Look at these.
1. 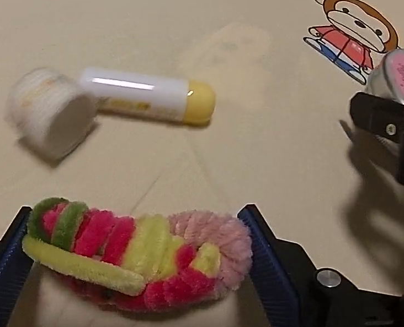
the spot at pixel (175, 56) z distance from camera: 19.0 centimeters
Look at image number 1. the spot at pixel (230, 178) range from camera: 15.5 centimeters
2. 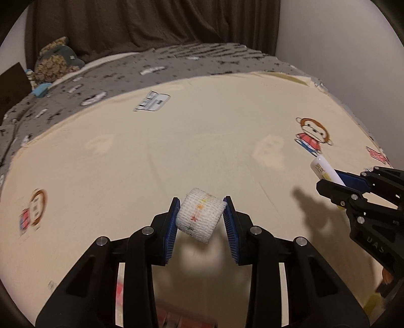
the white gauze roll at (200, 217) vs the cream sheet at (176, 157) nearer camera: the white gauze roll
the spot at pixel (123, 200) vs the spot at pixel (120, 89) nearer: the spot at pixel (123, 200)
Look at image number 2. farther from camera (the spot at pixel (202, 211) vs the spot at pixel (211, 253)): the spot at pixel (211, 253)
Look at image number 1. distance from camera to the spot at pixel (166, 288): 9.6 centimeters
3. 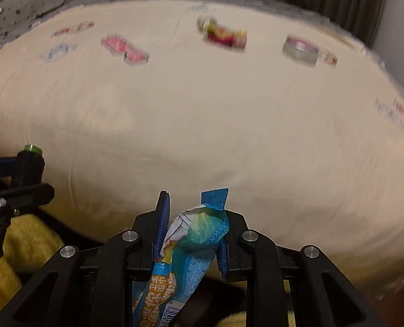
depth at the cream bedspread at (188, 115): 18.3 centimeters
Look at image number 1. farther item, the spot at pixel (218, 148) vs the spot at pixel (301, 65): the spot at pixel (301, 65)
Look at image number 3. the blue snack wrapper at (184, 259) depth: 8.4 centimeters
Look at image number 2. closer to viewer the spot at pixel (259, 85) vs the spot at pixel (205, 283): the spot at pixel (205, 283)
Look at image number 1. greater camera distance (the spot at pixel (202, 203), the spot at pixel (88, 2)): the spot at pixel (88, 2)
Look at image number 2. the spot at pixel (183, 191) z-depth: 18.7 centimeters
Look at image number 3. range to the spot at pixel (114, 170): 16.7 centimeters
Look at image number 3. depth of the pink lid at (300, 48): 27.9 centimeters
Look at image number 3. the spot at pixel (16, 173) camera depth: 11.7 centimeters
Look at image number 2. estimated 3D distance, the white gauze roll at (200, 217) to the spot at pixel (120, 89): 45.0 centimeters
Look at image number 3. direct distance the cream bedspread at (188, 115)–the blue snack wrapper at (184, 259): 13.1 centimeters
